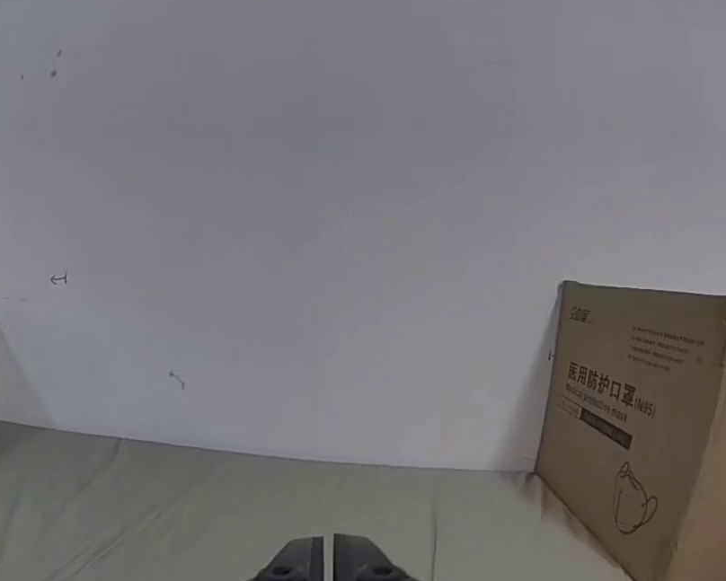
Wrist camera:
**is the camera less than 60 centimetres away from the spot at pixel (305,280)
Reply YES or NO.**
NO

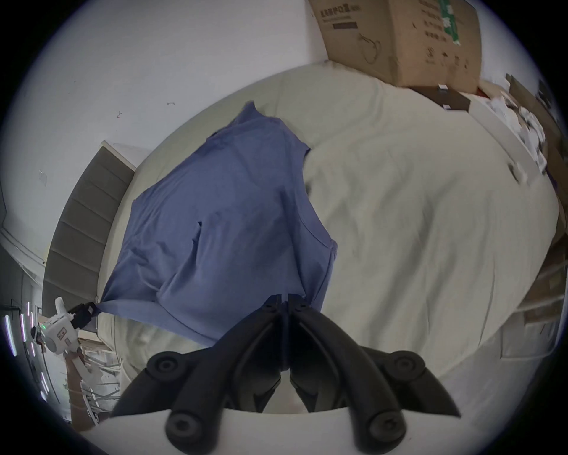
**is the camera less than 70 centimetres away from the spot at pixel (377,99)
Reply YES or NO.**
YES

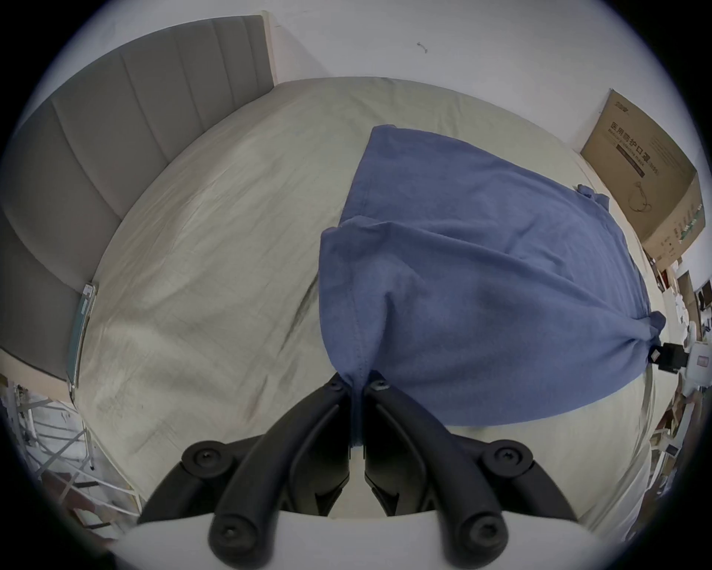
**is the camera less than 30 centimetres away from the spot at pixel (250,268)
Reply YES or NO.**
YES

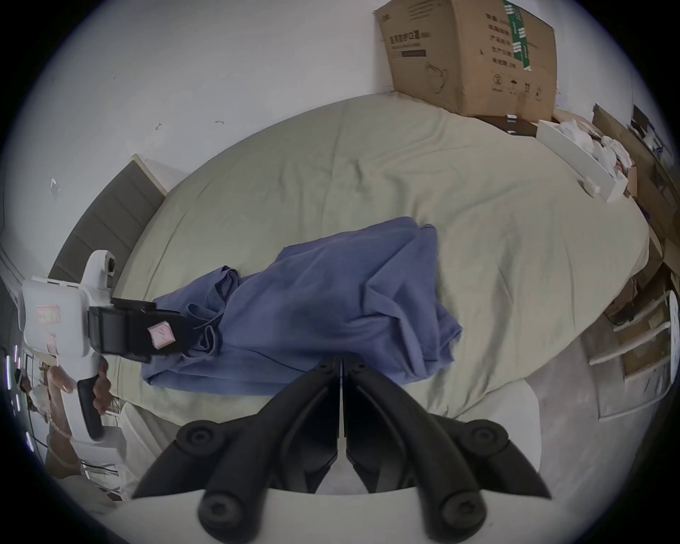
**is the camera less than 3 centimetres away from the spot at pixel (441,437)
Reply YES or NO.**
NO

